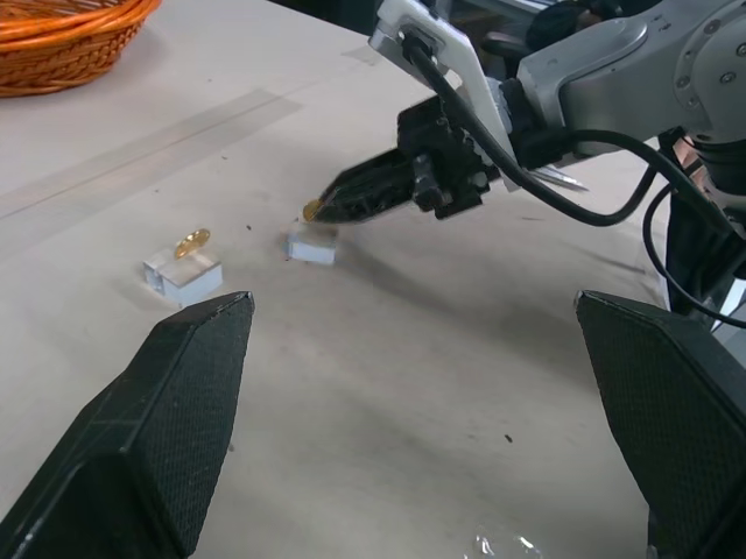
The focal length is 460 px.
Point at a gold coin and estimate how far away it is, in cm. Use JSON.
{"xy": [198, 239], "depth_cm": 26.7}
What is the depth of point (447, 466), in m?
0.20
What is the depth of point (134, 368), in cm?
6.6
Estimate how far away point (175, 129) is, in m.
0.38
